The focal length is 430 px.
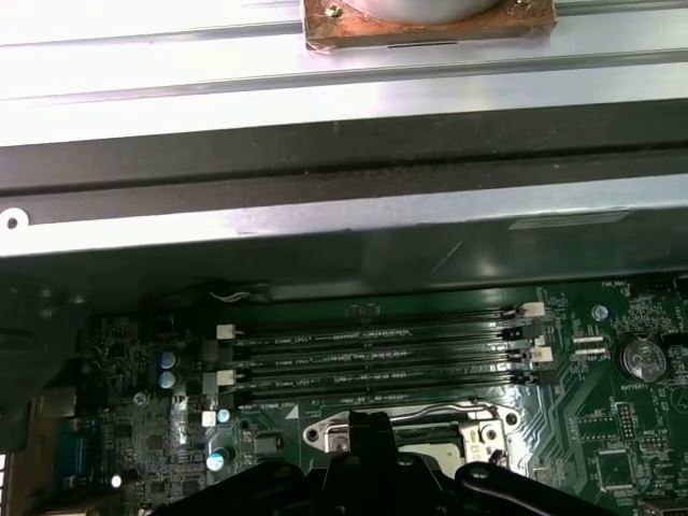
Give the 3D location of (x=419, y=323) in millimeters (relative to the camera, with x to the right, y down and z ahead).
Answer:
(37, 30, 210)

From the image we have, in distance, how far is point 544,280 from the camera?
20.6cm

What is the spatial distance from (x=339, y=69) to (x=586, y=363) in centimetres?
21.9

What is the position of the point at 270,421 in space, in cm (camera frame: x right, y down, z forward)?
(-3.5, 7.5, 20.1)

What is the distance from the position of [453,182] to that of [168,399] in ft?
0.62

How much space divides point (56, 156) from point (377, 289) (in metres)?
0.15

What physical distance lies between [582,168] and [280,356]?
6.56 inches

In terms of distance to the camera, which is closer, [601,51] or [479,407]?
[479,407]

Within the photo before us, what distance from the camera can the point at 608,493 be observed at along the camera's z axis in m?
0.19

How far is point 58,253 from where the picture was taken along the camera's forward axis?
68 mm

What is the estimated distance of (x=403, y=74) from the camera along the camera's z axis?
267 mm

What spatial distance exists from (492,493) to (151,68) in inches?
11.60

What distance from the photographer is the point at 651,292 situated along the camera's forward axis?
0.21 meters

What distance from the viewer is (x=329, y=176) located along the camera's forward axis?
6.9cm

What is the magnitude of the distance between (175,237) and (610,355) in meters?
0.22

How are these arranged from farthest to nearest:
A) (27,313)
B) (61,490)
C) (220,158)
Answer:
1. (61,490)
2. (27,313)
3. (220,158)

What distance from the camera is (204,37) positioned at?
0.27 m

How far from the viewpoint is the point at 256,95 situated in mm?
265

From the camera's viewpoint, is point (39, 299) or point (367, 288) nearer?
point (39, 299)

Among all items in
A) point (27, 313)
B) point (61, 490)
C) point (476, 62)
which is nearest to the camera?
point (27, 313)

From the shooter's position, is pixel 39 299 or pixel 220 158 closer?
pixel 220 158

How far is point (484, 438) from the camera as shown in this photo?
0.634 ft

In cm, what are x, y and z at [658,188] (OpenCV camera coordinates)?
(5.1, -1.2, 6.8)
